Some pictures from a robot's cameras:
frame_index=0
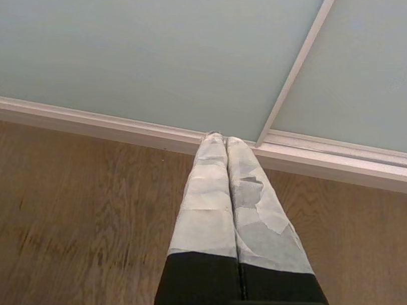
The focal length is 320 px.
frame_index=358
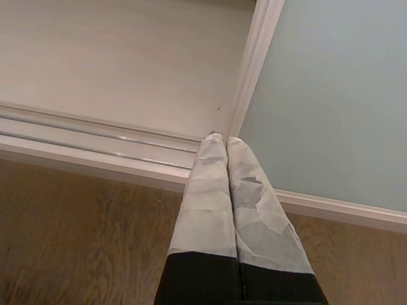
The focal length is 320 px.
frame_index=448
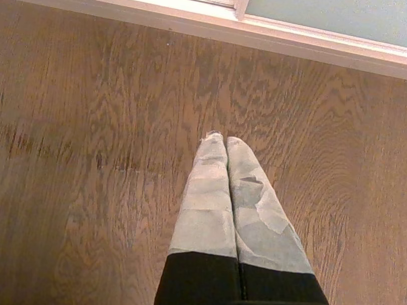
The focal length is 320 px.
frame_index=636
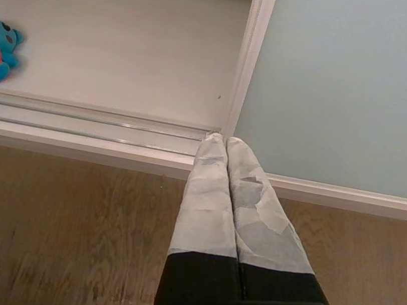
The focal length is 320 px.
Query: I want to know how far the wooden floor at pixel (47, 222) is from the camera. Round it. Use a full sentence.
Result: Looking through the camera, the wooden floor at pixel (47, 222) is about 0.66 meters away.
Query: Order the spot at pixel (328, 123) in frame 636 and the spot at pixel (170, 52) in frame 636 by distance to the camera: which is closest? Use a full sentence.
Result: Looking at the spot at pixel (328, 123) in frame 636 and the spot at pixel (170, 52) in frame 636, the camera sits closer to the spot at pixel (328, 123) in frame 636.
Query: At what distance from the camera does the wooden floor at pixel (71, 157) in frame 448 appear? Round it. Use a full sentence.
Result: Looking through the camera, the wooden floor at pixel (71, 157) in frame 448 is about 0.58 meters away.
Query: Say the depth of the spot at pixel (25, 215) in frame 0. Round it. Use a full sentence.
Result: The spot at pixel (25, 215) in frame 0 has a depth from the camera of 0.67 meters.
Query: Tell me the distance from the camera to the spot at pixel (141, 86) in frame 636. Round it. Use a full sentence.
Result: The estimated depth of the spot at pixel (141, 86) in frame 636 from the camera is 0.74 meters.
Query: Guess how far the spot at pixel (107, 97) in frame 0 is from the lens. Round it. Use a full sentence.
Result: Judging by eye, the spot at pixel (107, 97) in frame 0 is 0.65 meters from the camera.
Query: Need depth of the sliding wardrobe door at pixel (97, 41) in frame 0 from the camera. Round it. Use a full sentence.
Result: The sliding wardrobe door at pixel (97, 41) in frame 0 sits 0.51 meters from the camera.
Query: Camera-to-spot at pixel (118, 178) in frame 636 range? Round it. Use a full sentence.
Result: The camera sees the spot at pixel (118, 178) in frame 636 at a depth of 0.72 meters.
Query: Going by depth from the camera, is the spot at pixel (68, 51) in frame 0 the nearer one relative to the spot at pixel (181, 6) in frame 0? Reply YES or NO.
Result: NO
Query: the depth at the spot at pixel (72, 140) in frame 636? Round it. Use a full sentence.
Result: The range from the camera to the spot at pixel (72, 140) in frame 636 is 0.68 meters.
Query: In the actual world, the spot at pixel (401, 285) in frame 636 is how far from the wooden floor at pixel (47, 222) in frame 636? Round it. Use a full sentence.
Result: A straight line from the spot at pixel (401, 285) in frame 636 to the wooden floor at pixel (47, 222) in frame 636 would be 0.76 meters long.
